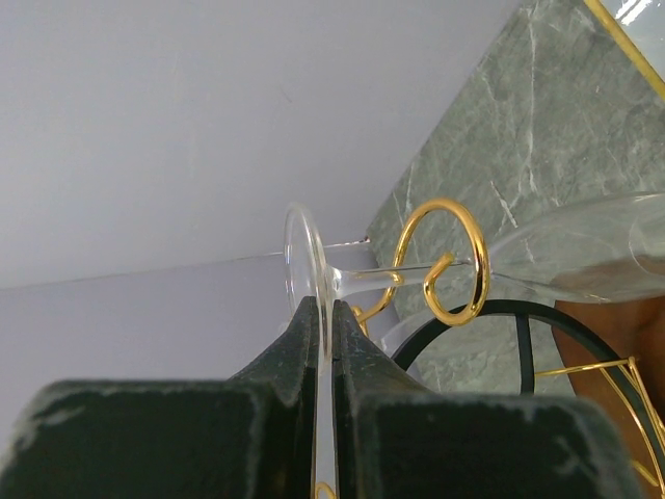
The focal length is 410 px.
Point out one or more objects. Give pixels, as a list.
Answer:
- wine glass rack (457, 224)
- clear wine glass (308, 258)

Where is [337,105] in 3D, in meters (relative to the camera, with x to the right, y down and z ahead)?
(0.006, -0.165, 0.458)

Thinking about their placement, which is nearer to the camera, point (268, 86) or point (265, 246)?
point (268, 86)

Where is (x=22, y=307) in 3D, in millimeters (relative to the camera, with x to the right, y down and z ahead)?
(-417, 74, 542)

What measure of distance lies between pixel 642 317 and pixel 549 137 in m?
0.18

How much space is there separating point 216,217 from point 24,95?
0.854 ft

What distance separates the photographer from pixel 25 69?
0.32 m

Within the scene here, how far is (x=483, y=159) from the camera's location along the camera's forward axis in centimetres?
46.4

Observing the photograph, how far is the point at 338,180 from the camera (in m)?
0.58

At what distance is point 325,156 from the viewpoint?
1.728 ft

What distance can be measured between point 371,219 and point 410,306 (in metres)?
0.17

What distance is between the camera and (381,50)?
41.0 cm

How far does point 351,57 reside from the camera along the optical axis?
1.335 feet

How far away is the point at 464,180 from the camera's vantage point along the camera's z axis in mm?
494

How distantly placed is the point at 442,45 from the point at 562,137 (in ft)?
0.51

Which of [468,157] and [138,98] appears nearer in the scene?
[138,98]

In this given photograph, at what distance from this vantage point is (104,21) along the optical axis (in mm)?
310

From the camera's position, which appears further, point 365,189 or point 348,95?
point 365,189
